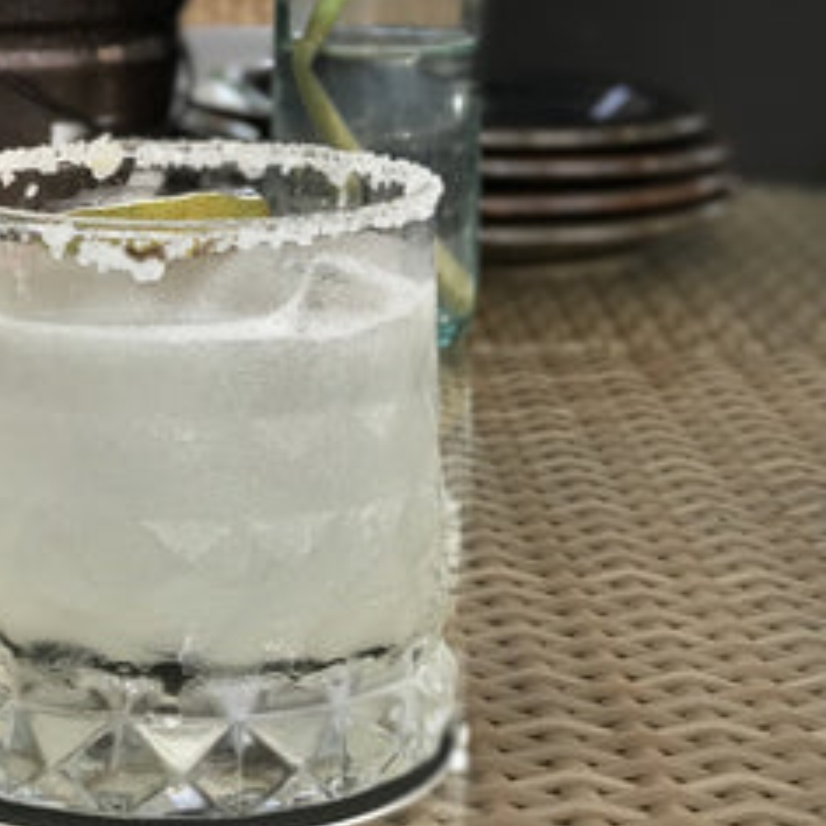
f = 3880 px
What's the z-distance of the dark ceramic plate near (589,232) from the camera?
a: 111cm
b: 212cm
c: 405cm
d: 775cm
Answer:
a
